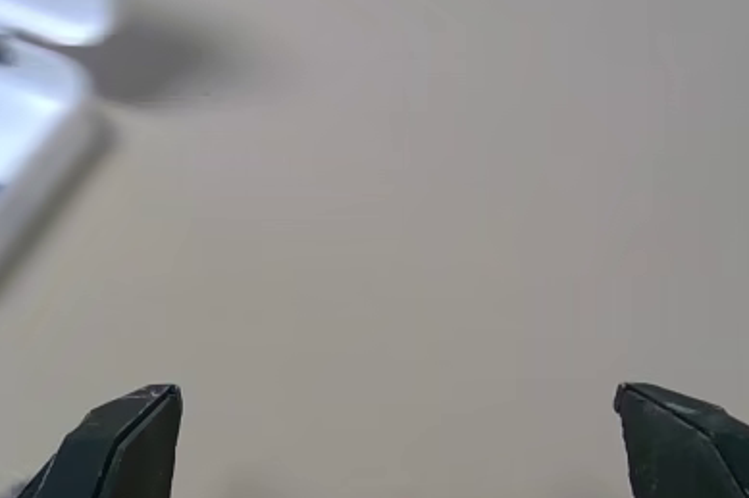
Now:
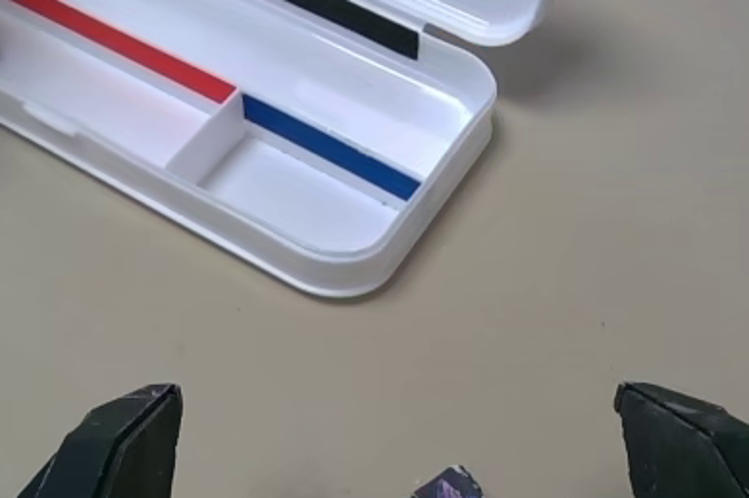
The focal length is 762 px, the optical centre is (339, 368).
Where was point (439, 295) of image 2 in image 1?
[32, 301]
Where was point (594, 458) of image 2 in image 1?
[196, 442]
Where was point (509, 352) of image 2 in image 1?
[106, 349]
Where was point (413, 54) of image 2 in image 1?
[1, 61]
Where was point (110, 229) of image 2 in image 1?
out of view
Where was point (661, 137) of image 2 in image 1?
[263, 124]
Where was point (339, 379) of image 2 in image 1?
out of view
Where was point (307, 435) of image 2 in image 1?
out of view
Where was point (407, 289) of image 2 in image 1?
out of view
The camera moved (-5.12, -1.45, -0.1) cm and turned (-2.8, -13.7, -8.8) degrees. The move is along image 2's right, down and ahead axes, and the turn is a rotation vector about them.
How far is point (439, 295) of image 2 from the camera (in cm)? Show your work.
Same point in image 1: (32, 301)
Lens distortion: small
Corrected for the turn = (32, 301) rotated by (2.8, 13.7, 8.8) degrees = (242, 238)
Disparity in x = 242 − 439 = -197 px
Pixels from centre = 242 − 339 = -97 px
Depth = (focal length × move right − pixels from centre × move ahead) ÷ disparity = (762 × (-5.12) − (-97) × (-0.1)) ÷ (-197) = (-3901.44 − 9.7) ÷ (-197) = -3911.14 ÷ (-197) = 19.9 cm
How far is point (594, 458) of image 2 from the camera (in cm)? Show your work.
Same point in image 1: (196, 442)
Lens distortion: small
Corrected for the turn = (196, 442) rotated by (2.8, 13.7, 8.8) degrees = (373, 395)
Disparity in x = 373 − 594 = -221 px
Pixels from centre = 373 − 339 = 34 px
Depth = (focal length × move right − pixels from centre × move ahead) ÷ disparity = (762 × (-5.12) − 34 × (-0.1)) ÷ (-221) = (-3901.44 − (-3.4)) ÷ (-221) = -3898.04 ÷ (-221) = 17.6 cm
